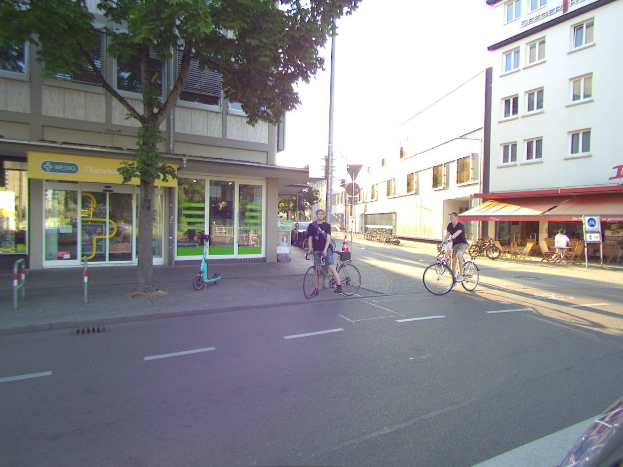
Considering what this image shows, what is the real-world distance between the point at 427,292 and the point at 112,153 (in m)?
8.53

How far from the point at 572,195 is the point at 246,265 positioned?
1874 centimetres

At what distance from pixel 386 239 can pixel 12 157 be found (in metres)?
32.4

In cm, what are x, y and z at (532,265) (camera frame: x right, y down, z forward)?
(913, 126, 1643)

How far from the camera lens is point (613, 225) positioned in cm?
1969

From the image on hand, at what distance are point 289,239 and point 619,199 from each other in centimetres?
1594

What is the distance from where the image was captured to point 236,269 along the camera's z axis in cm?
1189

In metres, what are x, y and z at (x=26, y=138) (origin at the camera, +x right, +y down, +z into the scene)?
(-7.84, -2.52, 10.32)

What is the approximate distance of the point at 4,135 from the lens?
33.0ft

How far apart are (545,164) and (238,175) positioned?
61.5 feet

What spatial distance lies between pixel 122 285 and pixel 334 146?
5.96 meters

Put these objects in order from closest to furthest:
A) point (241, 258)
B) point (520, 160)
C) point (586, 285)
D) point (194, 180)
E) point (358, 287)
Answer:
1. point (358, 287)
2. point (586, 285)
3. point (241, 258)
4. point (194, 180)
5. point (520, 160)

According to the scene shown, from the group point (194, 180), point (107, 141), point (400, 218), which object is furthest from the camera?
point (400, 218)

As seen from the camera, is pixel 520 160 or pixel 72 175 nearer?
pixel 72 175

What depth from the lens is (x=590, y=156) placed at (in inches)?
825

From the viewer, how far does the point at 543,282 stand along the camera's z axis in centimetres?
1064

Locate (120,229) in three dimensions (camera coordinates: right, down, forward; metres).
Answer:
(-6.08, -0.11, 12.03)

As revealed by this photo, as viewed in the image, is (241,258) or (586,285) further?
(241,258)

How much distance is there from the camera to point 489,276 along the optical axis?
1182cm

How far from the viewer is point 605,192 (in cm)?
2017

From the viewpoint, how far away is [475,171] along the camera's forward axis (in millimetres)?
27491

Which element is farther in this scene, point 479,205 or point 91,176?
point 479,205

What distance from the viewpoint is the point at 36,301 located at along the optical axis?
7162 mm
